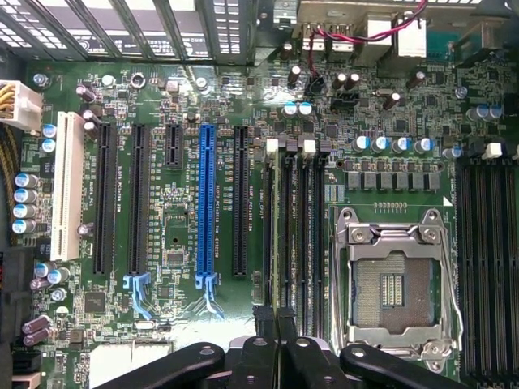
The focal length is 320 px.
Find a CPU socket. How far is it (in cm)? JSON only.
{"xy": [402, 311], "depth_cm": 19.8}
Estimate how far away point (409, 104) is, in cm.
21.0
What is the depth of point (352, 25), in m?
0.19
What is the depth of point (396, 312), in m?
0.20
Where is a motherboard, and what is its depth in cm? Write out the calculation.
Pixel: (208, 194)
Edge pixels: (26, 221), (456, 211)
Size in the image = sqrt((456 - 26)**2 + (221 - 211)**2) = 430 px
True size ~ 27.0 cm
Distance from the camera = focal length * true size / size in the image = 320 * 27.0 / 430 = 20.1 cm
